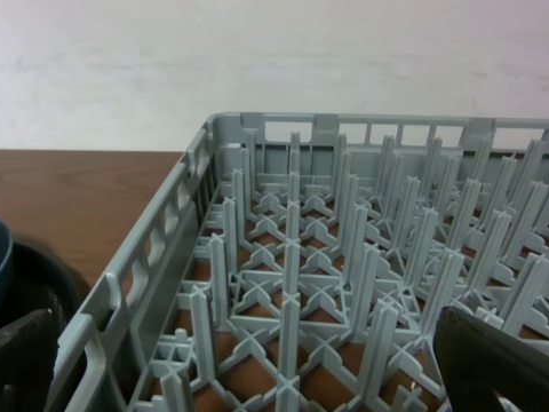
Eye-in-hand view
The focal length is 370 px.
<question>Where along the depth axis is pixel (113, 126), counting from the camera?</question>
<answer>Looks like 593 mm.</answer>
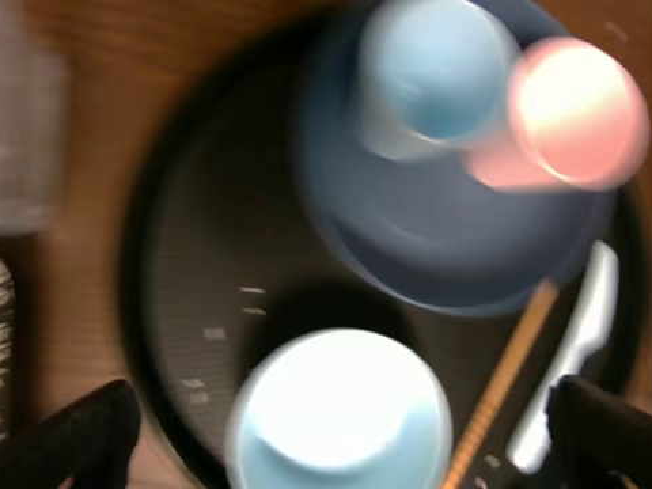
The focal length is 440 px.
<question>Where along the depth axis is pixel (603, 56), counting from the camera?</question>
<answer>Looks like 229 mm.</answer>
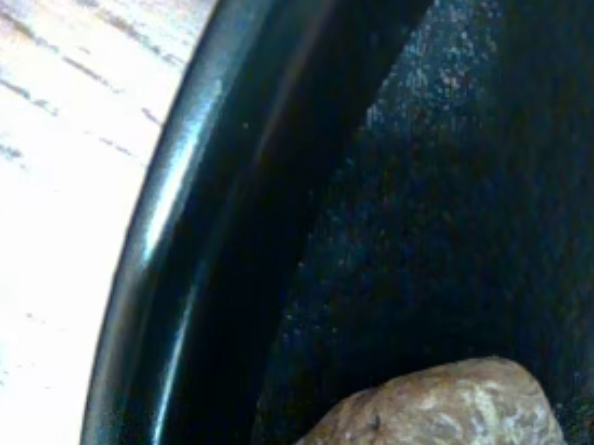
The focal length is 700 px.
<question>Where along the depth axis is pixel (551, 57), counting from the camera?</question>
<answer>Looks like 80 mm.</answer>
